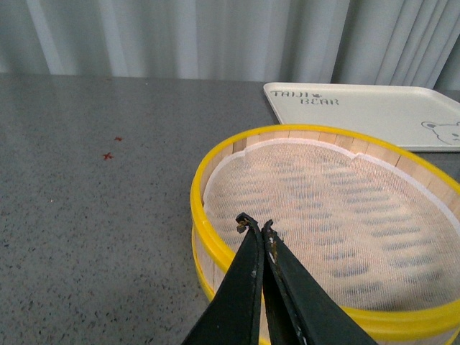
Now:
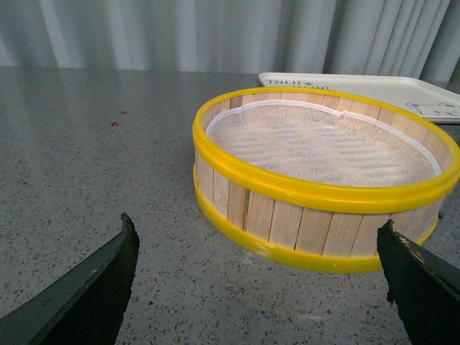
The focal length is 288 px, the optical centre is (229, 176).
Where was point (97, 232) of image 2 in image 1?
[84, 320]
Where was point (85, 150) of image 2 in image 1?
[75, 195]
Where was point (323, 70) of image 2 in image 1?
[332, 77]
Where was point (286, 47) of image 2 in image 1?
[293, 53]
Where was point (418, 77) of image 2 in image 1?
[434, 84]
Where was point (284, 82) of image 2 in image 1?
[291, 94]
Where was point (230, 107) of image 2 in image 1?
[233, 151]
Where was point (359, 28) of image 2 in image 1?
[372, 34]
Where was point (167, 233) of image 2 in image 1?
[162, 322]
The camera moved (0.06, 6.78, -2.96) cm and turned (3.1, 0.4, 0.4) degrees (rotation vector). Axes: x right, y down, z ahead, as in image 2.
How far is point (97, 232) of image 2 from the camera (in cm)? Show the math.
In image 1: (84, 320)
Lens distortion: small
Without the rotation = (84, 320) rotated by (-3.1, -0.4, -0.4) degrees = (78, 342)
Shift in y = 342 - 232 = 110 px
Pixels from centre = 342 - 176 = 166 px
Depth = (focal length * move down - pixels from centre * move ahead) / shift = (288 * 6.78 - 166 * (-2.96)) / 110 = (1952.64 - (-491.36)) / 110 = 2444 / 110 = 22.2 cm
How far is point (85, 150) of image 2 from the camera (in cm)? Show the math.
In image 1: (75, 195)
Lens distortion: small
Without the rotation = (75, 195) rotated by (-3.1, -0.4, -0.4) degrees = (72, 212)
Shift in y = 212 - 150 = 62 px
Pixels from centre = 212 - 176 = 36 px
Depth = (focal length * move down - pixels from centre * move ahead) / shift = (288 * 6.78 - 36 * (-2.96)) / 62 = (1952.64 - (-106.56)) / 62 = 2059.2 / 62 = 33.2 cm
